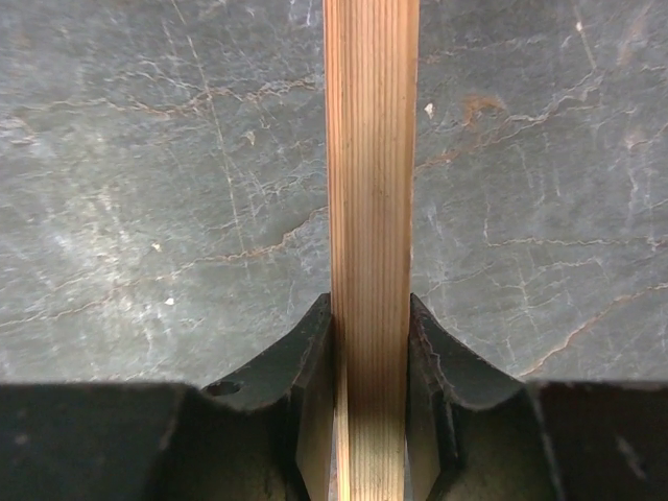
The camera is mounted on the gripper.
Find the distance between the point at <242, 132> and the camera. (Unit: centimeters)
Maybe 17.6 cm.
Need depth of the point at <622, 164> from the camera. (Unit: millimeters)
I'd estimate 202 mm.
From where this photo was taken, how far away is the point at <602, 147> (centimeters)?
I'd say 19.8 cm.
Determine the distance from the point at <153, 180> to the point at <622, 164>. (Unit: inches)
Somewhere around 8.1 in.
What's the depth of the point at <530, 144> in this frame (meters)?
It's about 0.193 m away.
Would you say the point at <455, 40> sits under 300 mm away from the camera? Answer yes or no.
yes
